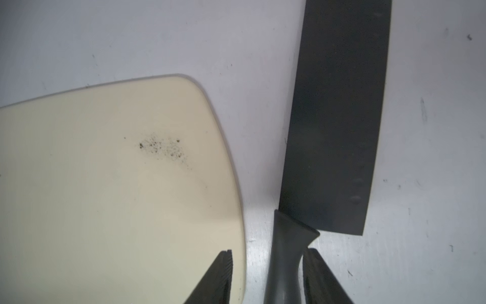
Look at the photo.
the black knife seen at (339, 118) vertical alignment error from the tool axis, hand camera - up 55 mm
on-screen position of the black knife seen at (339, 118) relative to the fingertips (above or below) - above
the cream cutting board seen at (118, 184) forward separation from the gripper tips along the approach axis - 53 mm
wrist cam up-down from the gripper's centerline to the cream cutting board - up 4 mm
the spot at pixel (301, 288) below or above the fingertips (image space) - below
